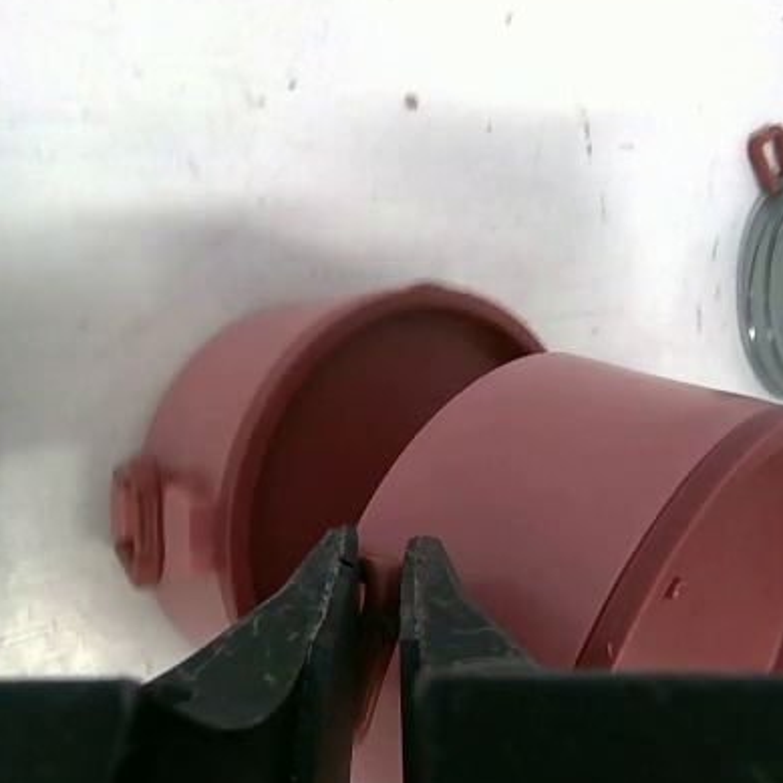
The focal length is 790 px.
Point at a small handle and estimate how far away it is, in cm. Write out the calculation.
Pixel: (767, 143)
Edges: (764, 128), (778, 191)
Span in the image = sqrt((778 - 764)^2 + (191 - 128)^2) = 65 px
True span ≈ 3.9 cm
Depth = focal length * true span / span in the image = 790 * 3.9 / 65 = 47.4 cm
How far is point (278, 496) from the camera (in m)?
0.219
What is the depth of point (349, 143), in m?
0.302
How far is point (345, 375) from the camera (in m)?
0.230
